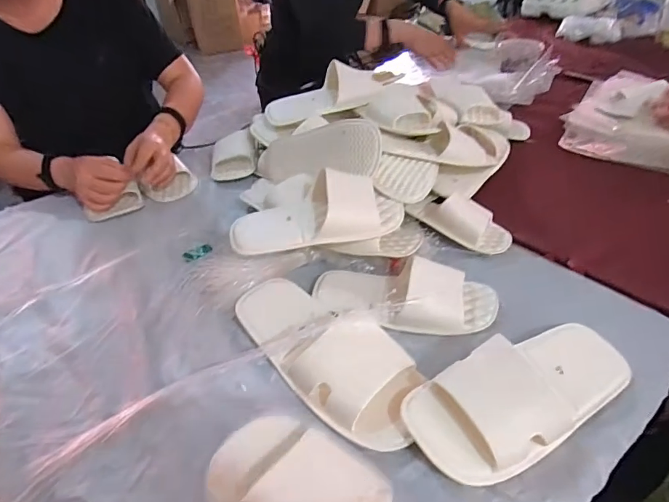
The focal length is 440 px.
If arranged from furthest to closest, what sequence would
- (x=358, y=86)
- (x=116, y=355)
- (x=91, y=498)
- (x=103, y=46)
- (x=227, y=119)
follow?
1. (x=227, y=119)
2. (x=103, y=46)
3. (x=358, y=86)
4. (x=116, y=355)
5. (x=91, y=498)

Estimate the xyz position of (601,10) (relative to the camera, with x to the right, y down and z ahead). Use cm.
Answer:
(98.0, -88.4, 160.7)

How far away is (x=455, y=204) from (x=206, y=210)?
42.8 cm

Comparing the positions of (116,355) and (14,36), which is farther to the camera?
(14,36)

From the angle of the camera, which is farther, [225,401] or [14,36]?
[14,36]

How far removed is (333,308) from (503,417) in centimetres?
24.1

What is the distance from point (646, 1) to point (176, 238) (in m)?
1.790

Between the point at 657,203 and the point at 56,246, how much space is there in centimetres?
101.3

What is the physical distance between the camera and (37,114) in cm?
91.6

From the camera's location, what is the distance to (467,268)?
650 mm

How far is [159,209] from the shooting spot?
0.796 m

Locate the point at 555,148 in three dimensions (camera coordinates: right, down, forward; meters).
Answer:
(0.465, -0.216, 0.918)

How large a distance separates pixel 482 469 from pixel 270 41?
1.326 m

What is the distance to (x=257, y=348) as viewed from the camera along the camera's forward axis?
52.7 cm

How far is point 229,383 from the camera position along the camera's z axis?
495 mm

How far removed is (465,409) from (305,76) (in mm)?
1179

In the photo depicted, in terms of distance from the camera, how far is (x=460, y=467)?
16.12 inches

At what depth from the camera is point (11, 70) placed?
861 millimetres

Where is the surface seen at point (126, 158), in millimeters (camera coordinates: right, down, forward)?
(-377, -168, 793)

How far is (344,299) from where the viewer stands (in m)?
0.584

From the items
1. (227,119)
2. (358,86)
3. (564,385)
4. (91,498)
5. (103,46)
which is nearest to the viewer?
(91,498)

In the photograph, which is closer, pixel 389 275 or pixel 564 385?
pixel 564 385

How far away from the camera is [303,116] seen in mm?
838
